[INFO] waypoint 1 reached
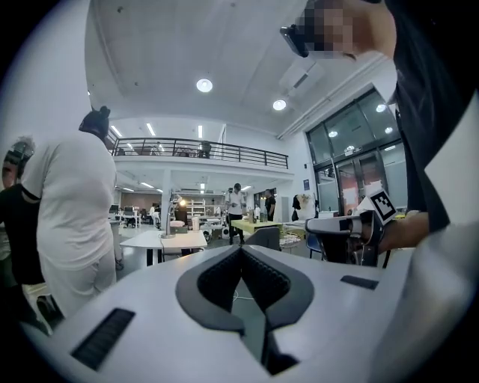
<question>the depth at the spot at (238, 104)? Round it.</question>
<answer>4.4 meters</answer>
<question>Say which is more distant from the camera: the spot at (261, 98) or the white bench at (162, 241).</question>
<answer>the spot at (261, 98)</answer>
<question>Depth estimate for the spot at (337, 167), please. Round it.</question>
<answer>3.3 meters</answer>
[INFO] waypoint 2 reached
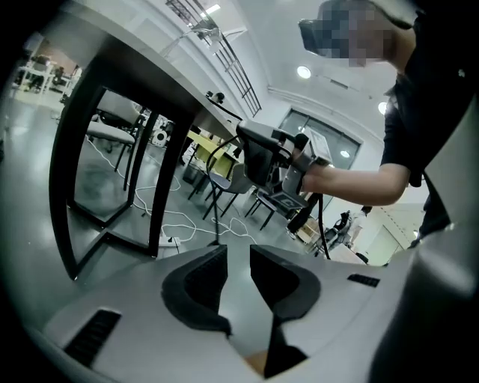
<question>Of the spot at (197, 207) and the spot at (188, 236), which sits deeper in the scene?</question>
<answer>the spot at (197, 207)</answer>
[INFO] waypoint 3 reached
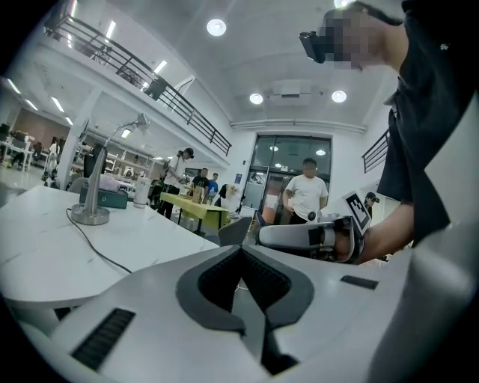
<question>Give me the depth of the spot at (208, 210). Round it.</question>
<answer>1.5 meters</answer>
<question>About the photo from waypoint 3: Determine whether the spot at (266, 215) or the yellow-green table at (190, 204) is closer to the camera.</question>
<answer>the yellow-green table at (190, 204)</answer>
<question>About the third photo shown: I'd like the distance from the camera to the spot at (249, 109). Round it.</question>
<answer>4.8 meters</answer>
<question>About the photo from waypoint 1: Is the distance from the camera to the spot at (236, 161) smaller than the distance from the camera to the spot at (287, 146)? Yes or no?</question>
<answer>yes</answer>
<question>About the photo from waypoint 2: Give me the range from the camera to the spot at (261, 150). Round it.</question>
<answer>0.2 meters</answer>
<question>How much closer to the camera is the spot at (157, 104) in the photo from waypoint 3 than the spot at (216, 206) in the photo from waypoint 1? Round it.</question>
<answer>2.0 meters</answer>
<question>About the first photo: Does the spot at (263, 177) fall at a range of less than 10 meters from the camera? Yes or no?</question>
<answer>yes</answer>
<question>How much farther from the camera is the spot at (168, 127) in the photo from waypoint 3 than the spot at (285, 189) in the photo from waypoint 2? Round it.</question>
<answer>2.4 meters</answer>
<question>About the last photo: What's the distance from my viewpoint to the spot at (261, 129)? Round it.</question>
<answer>5.0 meters</answer>
